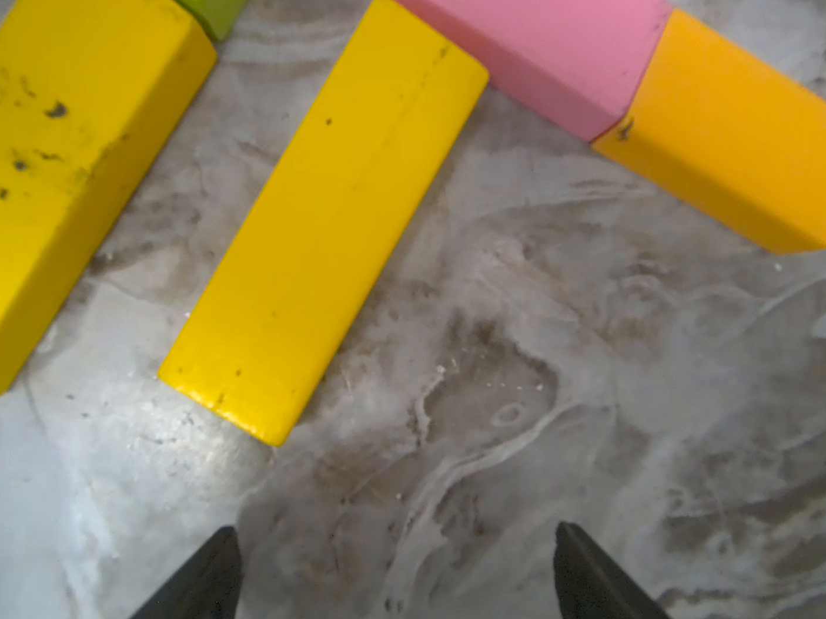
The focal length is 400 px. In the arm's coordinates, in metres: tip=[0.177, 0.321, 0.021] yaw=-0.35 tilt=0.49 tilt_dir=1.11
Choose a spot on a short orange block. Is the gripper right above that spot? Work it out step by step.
Short orange block: pixel (735, 130)
Going straight down, the gripper lands at: (401, 533)
Offset right in the picture ≈ 0.077 m
Offset up in the picture ≈ 0.093 m
Picture right, in the arm's axes = (cos(yaw), sin(yaw)) = (cos(-0.35), sin(-0.35)) = (0.939, -0.343)
Picture up, in the arm's axes = (-sin(yaw), cos(yaw)) = (0.343, 0.939)
Move = offset right · picture right + offset up · picture up = 0.077 · (0.939, -0.343) + 0.093 · (0.343, 0.939) = (0.104, 0.061) m
New position = tip + move = (0.177, 0.321) + (0.104, 0.061) = (0.281, 0.382) m
Distance to move = √(0.104² + 0.061²) = 0.121 m
Lined up (within 0.02 m)? 0.121 ≥ 0.02, so no
